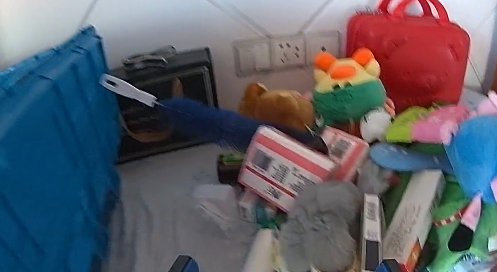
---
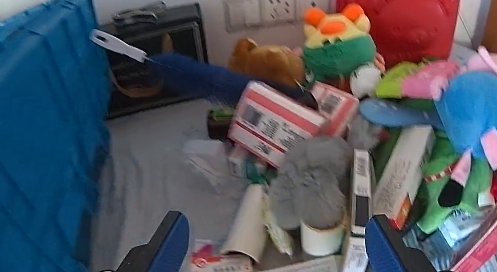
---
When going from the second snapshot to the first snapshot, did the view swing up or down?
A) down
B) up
B
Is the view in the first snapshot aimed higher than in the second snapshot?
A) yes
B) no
A
